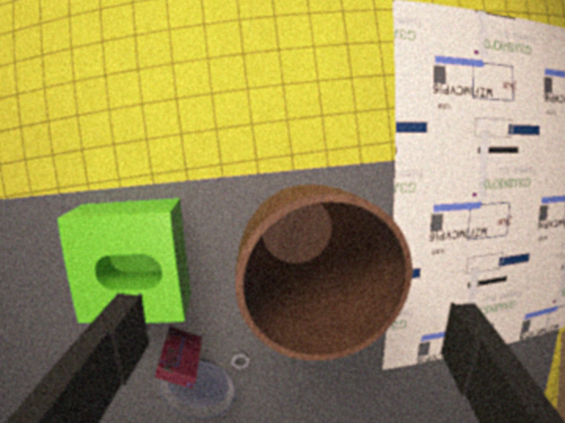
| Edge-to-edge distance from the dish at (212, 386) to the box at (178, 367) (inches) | 0.3 |
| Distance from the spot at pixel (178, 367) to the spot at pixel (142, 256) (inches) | 3.1 |
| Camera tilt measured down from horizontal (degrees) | 76 |
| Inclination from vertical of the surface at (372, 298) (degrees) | 3 |
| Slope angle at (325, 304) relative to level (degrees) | 82 |
